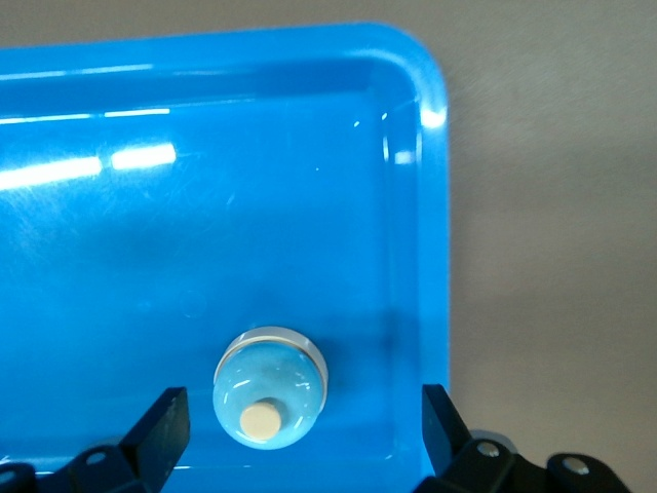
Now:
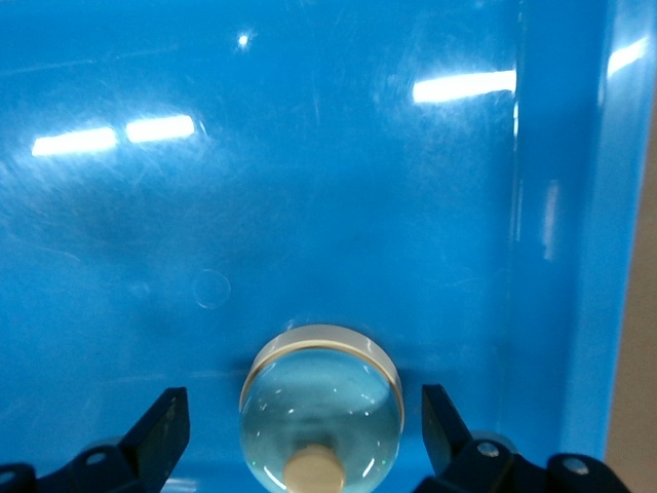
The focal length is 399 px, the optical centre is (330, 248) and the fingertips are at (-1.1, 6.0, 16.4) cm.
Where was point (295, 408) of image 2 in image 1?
[250, 380]
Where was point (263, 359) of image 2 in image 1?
[229, 351]
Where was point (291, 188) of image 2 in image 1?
[246, 224]
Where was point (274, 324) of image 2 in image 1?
[237, 327]
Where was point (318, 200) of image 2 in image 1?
[265, 234]
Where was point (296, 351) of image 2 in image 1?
[251, 344]
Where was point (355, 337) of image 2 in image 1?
[292, 334]
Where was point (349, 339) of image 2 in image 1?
[288, 335]
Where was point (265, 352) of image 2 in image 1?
[230, 347]
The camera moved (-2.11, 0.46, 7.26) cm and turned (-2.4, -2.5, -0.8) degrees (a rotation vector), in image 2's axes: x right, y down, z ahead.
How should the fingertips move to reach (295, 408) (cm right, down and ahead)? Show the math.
In image 1: (250, 380)
Lens distortion: small
Corrected for the turn = (250, 380) rotated by (2.4, 2.5, 0.8) degrees = (267, 360)
Disparity in y = 360 − 408 = -48 px
Pixels from centre = 360 − 248 = 112 px
Depth = (focal length × move down − pixels from centre × move ahead) ÷ disparity = (399 × 0.46 − 112 × 7.26) ÷ (-48) = (183.54 − 813.12) ÷ (-48) = -629.58 ÷ (-48) = 13.1 cm
Right of the camera = (x − centre x) × depth ÷ focal length = (295 − 330) × 13.1 ÷ 399 = -1.1 cm
Down from the camera = (y − centre y) × depth ÷ focal length = (408 − 248) × 13.1 ÷ 399 = 5.3 cm
From the fingertips = (right, down, depth) − fingertips = (-1.1, 5.3, 13.1) − (-1.1, 6.0, 16.4) = (0.0, -0.7, -3.3) cm
Between the fingers? maybe
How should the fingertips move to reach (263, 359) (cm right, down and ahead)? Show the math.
In image 1: (229, 351)
Lens distortion: small
Corrected for the turn = (229, 351) rotated by (2.4, 2.5, 0.8) degrees = (247, 331)
Disparity in y = 331 − 359 = -28 px
Pixels from centre = 331 − 248 = 83 px
Depth = (focal length × move down − pixels from centre × move ahead) ÷ disparity = (399 × 0.46 − 83 × 7.26) ÷ (-28) = (183.54 − 602.58) ÷ (-28) = -419.04 ÷ (-28) = 15.0 cm
Right of the camera = (x − centre x) × depth ÷ focal length = (263 − 330) × 15.0 ÷ 399 = -2.5 cm
Down from the camera = (y − centre y) × depth ÷ focal length = (359 − 248) × 15.0 ÷ 399 = 4.2 cm
From the fingertips = (right, down, depth) − fingertips = (-2.5, 4.2, 15.0) − (-1.1, 6.0, 16.4) = (-1.4, -1.8, -1.4) cm
Between the fingers? no
